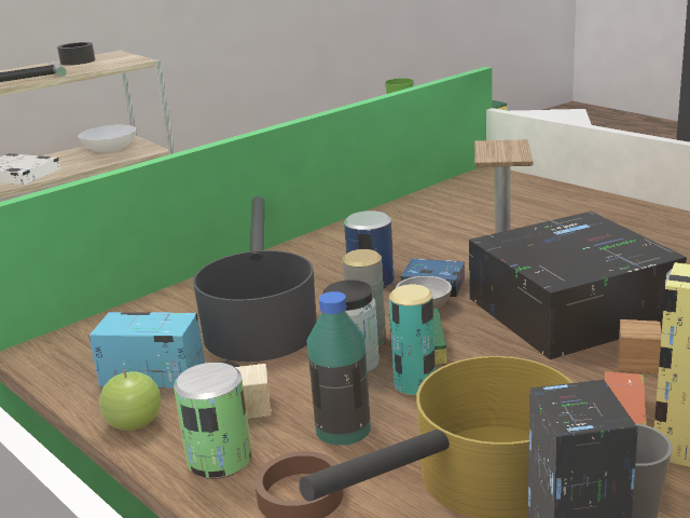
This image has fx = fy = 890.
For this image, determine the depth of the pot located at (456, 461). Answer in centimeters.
Approximately 88.0 cm.
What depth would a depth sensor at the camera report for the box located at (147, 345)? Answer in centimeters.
Approximately 115.6 cm.
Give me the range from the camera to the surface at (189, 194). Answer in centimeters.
Approximately 145.9 cm.
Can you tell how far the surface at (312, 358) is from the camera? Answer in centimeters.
Approximately 100.3 cm.
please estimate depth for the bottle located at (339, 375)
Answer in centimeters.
Approximately 99.4 cm.
